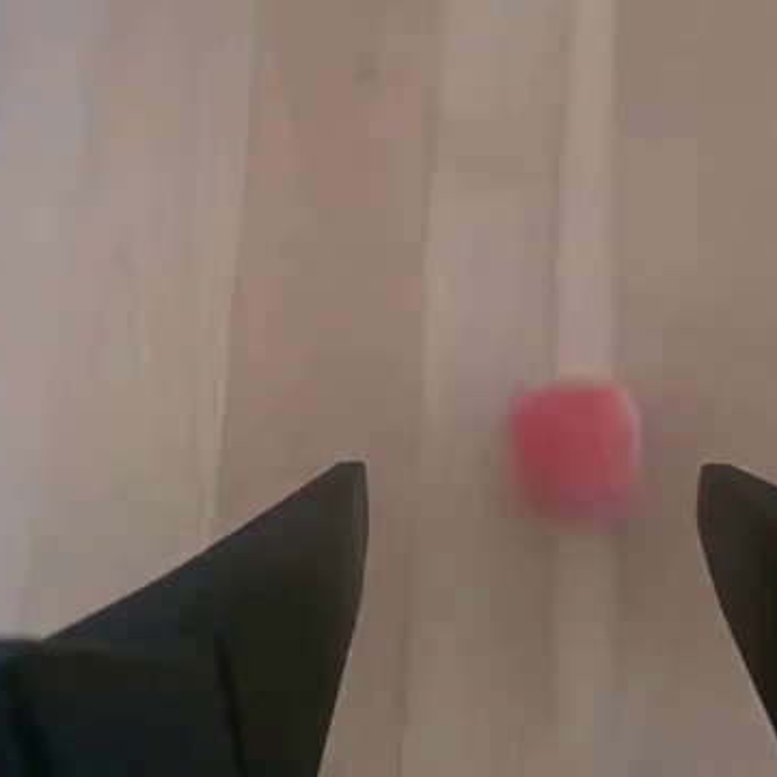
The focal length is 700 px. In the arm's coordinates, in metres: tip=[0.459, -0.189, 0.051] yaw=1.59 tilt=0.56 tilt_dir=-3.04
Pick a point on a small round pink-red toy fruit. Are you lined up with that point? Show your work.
Small round pink-red toy fruit: pixel (573, 421)
Going straight down, the gripper lands at: (511, 511)
Error right in the picture ≈ 0.013 m
Error up in the picture ≈ 0.020 m
Picture right, in the arm's axes = (cos(yaw), sin(yaw)) = (cos(1.59), sin(1.59)) = (-0.019, 1.000)
Picture up, in the arm's axes = (-sin(yaw), cos(yaw)) = (-1.000, -0.019)
Move = error right × picture right + error up × picture up = 0.013 × (-0.019, 1.000) + 0.020 × (-1.000, -0.019) = (-0.020, 0.013) m
Target = tip + move = (0.459, -0.189) + (-0.020, 0.013) = (0.439, -0.176) m
Length of the move = √((-0.020)² + 0.013²) = 0.024 m
Lined up (within 0.02 m)? 0.024 ≥ 0.02, so no
